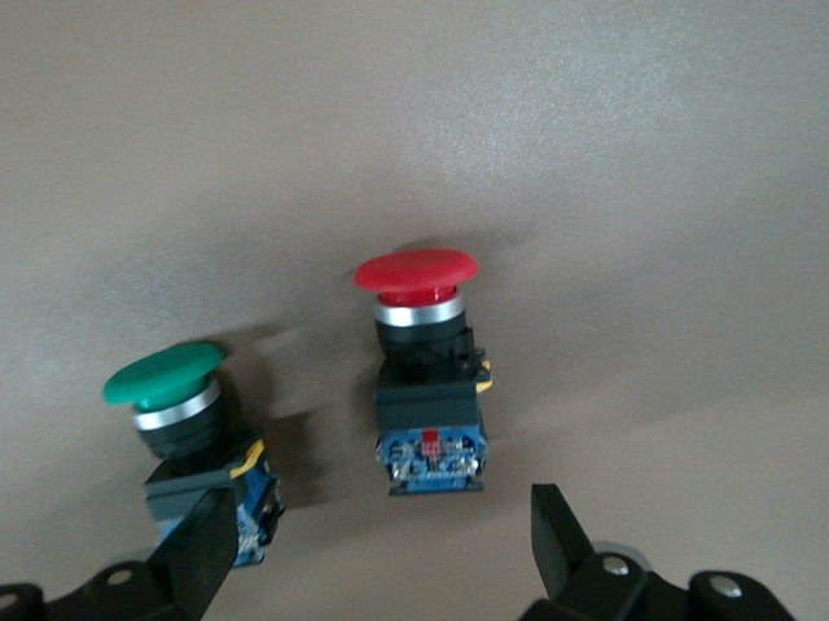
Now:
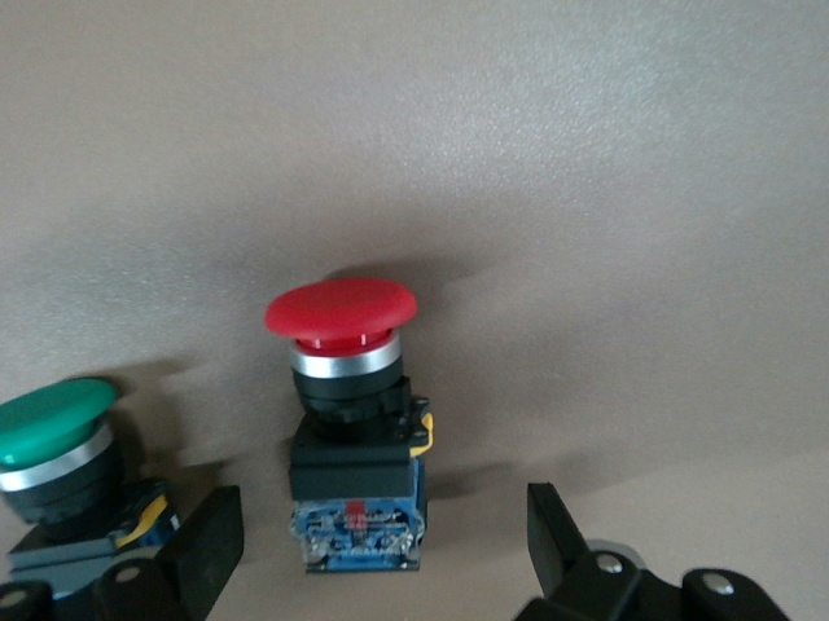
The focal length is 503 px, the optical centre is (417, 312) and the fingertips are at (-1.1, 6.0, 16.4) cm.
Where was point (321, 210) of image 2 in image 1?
[391, 193]
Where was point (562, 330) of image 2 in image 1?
[595, 288]
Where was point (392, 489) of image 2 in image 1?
[461, 419]
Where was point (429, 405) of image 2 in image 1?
[486, 355]
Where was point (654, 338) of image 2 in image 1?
[674, 293]
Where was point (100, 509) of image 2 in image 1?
[214, 447]
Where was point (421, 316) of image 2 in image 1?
[478, 278]
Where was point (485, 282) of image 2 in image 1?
[529, 250]
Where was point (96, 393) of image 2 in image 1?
[205, 354]
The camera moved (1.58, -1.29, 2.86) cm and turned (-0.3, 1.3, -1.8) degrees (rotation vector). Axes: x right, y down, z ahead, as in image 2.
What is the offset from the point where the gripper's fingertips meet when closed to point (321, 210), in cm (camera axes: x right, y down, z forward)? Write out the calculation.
Match in image 1: (391, 193)
Lens distortion: small
Corrected for the turn = (391, 193) rotated by (0.3, -1.3, 1.8) degrees = (383, 189)
Shift in x = 383 - 321 = 62 px
Pixels from centre = 383 - 417 = -34 px
Depth = (focal length * move right - pixels from centre * move ahead) / shift = (503 * 1.58 - (-34) * 2.86) / 62 = (794.74 - (-97.24)) / 62 = 891.98 / 62 = 14.4 cm
Right of the camera = (x - centre x) * depth / focal length = (321 - 417) * 14.4 / 503 = -2.7 cm
Down from the camera = (y - centre y) * depth / focal length = (210 - 312) * 14.4 / 503 = -2.9 cm
Offset = (right, down, depth) - fingertips = (-2.7, -2.9, 14.4) - (-1.1, 6.0, 16.4) = (-1.6, -8.9, -2.0) cm
Would closing now pinch that exact spot? no
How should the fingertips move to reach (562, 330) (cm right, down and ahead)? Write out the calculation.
Match in image 1: (595, 288)
Lens distortion: small
Corrected for the turn = (595, 288) rotated by (0.3, -1.3, 1.8) degrees = (583, 291)
Shift in y = 291 - 330 = -39 px
Pixels from centre = 291 - 312 = -21 px
Depth = (focal length * move down - pixels from centre * move ahead) / shift = (503 * (-1.29) - (-21) * 2.86) / (-39) = (-648.87 - (-60.06)) / (-39) = -588.81 / (-39) = 15.1 cm
Right of the camera = (x - centre x) * depth / focal length = (562 - 417) * 15.1 / 503 = 4.4 cm
Down from the camera = (y - centre y) * depth / focal length = (330 - 312) * 15.1 / 503 = 0.5 cm
Offset = (right, down, depth) - fingertips = (4.4, 0.5, 15.1) - (-1.1, 6.0, 16.4) = (5.5, -5.5, -1.3) cm
Would closing now pinch that exact spot? no
